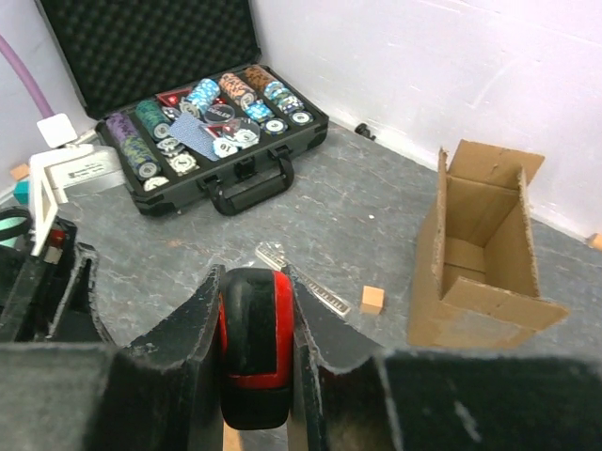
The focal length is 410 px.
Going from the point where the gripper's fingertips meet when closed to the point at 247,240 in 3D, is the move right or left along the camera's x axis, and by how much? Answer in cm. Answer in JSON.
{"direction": "left", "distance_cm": 6.0}

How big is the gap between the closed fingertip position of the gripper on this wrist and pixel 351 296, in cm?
40.2

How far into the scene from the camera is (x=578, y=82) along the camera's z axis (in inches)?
20.54

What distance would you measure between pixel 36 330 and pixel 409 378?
0.248 m

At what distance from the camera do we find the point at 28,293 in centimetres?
20.8

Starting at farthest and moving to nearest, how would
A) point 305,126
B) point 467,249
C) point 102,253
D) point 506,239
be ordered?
point 305,126, point 467,249, point 102,253, point 506,239

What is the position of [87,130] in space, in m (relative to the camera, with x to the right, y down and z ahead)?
(-0.401, -0.180, 0.728)

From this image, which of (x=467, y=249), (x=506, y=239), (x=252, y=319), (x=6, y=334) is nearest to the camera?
(x=252, y=319)

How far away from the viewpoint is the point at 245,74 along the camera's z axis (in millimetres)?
719

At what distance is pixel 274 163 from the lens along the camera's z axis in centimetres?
62.9

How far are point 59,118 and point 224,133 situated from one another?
0.376 meters

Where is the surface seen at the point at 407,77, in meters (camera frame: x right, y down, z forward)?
(0.163, -0.229, 0.647)

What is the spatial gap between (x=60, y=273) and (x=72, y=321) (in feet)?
0.102

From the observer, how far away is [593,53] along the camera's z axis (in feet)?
1.623

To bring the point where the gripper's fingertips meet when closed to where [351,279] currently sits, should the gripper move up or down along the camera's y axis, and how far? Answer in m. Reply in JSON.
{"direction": "down", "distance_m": 0.055}

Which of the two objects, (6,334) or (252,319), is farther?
(6,334)

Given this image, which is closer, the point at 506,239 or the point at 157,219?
the point at 506,239

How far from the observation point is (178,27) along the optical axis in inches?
25.59

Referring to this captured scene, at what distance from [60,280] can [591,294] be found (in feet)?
2.042

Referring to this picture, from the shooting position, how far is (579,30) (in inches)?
19.23

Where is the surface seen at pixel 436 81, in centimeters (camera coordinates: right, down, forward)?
(20.0, -21.4, 62.3)

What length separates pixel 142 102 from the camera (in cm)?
63.6

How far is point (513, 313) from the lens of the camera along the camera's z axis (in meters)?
0.385

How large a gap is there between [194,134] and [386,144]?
0.333m

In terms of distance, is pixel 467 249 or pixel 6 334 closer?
pixel 6 334

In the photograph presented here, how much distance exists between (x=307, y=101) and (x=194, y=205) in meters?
0.255

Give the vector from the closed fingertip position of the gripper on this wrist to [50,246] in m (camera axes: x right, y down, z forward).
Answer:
(-0.124, -0.005, 0.066)
